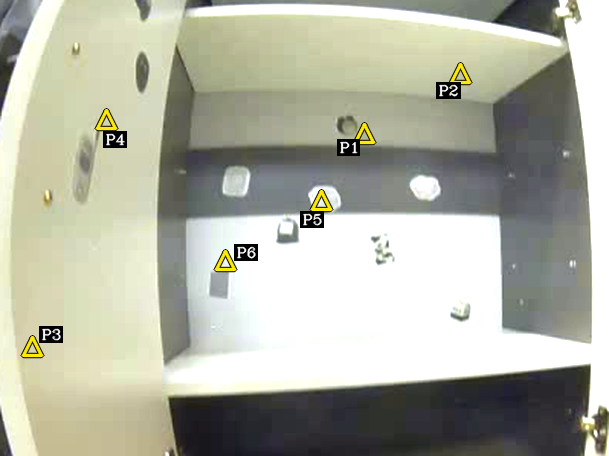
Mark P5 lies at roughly 719 mm from the camera.
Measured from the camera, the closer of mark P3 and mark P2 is mark P3.
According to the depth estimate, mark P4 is 301 mm from the camera.
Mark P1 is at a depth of 745 mm.
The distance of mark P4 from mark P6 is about 412 mm.
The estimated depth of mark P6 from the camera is 690 mm.
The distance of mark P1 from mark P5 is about 140 mm.
